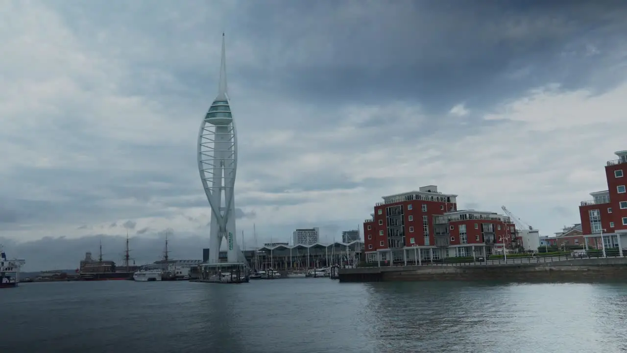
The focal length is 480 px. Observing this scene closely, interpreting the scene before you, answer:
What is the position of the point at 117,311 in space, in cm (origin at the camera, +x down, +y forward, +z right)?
(1774, 6344, -2579)

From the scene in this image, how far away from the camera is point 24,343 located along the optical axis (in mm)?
38781

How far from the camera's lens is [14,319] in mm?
58156

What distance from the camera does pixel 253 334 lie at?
3922cm

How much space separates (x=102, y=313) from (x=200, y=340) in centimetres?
3105

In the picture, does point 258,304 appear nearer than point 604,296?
No

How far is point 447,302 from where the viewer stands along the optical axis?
176ft

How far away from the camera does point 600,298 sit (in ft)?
162

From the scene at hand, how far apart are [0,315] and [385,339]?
55.0 meters

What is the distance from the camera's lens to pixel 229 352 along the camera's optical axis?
3200 centimetres

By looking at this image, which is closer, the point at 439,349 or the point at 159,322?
the point at 439,349

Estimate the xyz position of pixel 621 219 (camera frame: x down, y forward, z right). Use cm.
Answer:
(709, 7981, 5092)

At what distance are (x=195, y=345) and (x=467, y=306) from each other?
91.0 feet

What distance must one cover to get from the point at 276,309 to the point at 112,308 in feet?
88.4

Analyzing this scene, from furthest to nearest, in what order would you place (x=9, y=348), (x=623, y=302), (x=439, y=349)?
(x=623, y=302) > (x=9, y=348) > (x=439, y=349)

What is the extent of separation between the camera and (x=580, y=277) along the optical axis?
7538 cm

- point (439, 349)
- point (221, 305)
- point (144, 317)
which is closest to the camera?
point (439, 349)

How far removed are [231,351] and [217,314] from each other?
23.4 metres

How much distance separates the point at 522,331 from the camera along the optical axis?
113 feet

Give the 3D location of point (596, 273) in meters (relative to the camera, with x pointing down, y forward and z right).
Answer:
(14.84, 74.00, 43.46)

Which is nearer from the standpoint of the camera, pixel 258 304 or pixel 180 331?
pixel 180 331

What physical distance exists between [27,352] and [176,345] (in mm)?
10850

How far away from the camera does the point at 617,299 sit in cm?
4753
